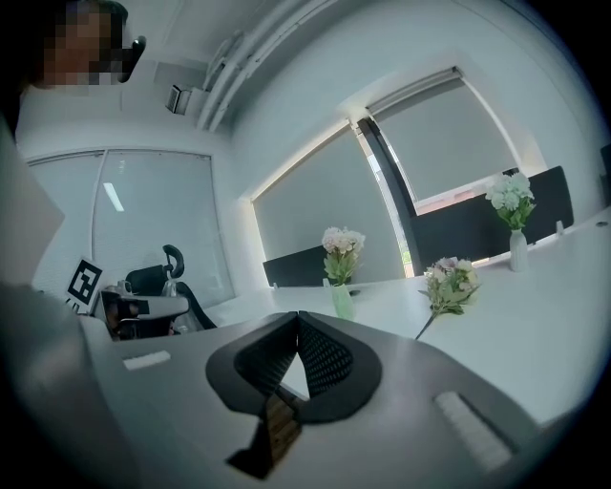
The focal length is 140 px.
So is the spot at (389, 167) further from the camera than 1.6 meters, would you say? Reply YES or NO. NO
